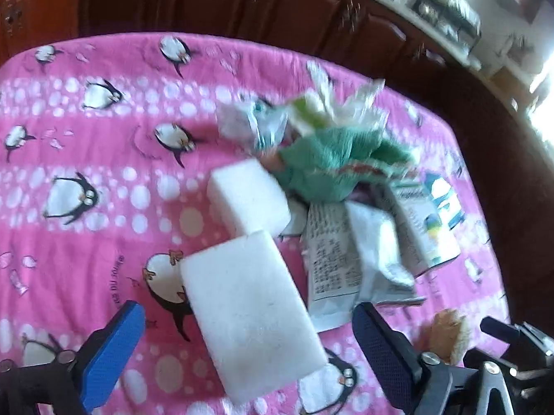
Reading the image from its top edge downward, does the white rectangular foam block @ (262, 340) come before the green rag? no
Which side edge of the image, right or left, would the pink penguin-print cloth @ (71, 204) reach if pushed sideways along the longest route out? right
